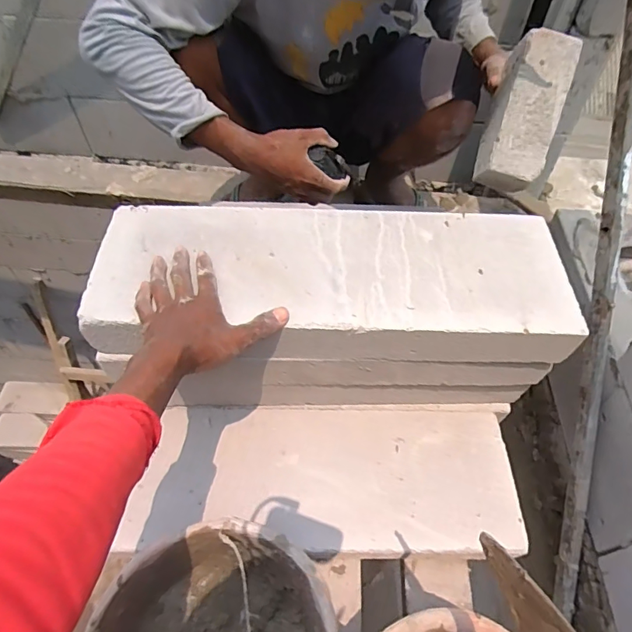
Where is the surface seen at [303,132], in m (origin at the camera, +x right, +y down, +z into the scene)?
(-0.018, -0.265, 0.653)

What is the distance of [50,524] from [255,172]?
537 millimetres

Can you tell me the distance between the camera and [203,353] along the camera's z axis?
439 mm

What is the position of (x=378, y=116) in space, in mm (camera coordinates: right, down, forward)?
(106, -340, 772)

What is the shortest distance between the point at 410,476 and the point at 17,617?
52.1 centimetres

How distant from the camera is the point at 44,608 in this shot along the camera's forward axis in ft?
0.772

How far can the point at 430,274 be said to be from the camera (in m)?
0.575

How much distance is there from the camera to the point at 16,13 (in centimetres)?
117.5

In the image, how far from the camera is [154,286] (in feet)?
1.712

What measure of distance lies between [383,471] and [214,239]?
406 mm

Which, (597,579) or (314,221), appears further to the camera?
(597,579)

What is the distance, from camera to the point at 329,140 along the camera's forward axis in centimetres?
66.5

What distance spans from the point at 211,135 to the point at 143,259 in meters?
0.207

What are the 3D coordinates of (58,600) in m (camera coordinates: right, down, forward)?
(-0.138, 0.152, 0.243)

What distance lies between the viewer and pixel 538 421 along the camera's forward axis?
94.4cm

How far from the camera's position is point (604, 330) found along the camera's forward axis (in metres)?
0.693

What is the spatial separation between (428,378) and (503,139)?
346mm

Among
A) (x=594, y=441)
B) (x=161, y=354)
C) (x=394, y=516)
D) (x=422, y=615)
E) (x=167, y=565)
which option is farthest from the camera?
(x=594, y=441)

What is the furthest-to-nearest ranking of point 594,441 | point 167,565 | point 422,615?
point 594,441 > point 167,565 > point 422,615

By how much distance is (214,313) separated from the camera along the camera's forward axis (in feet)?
1.594

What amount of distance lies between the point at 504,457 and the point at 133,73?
75.2cm

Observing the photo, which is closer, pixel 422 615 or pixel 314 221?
pixel 422 615

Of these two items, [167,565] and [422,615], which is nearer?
[422,615]
